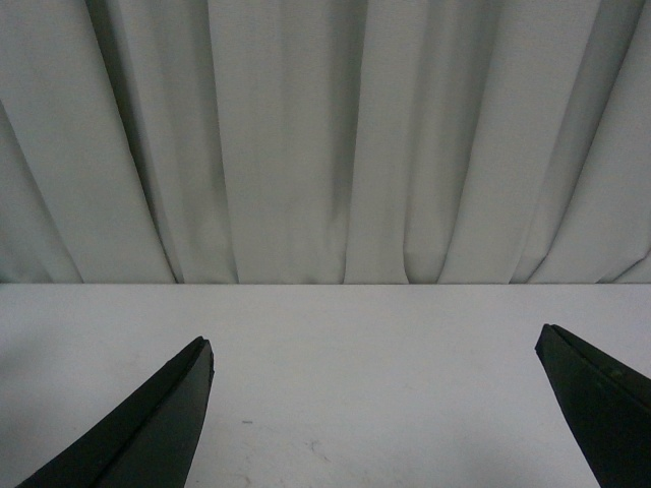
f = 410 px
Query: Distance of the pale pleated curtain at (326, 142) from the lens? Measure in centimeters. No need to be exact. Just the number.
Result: 43
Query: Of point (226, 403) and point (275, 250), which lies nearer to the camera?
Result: point (226, 403)
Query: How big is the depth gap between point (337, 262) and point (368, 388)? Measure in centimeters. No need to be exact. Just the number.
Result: 13
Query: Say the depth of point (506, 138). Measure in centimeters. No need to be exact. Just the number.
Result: 41
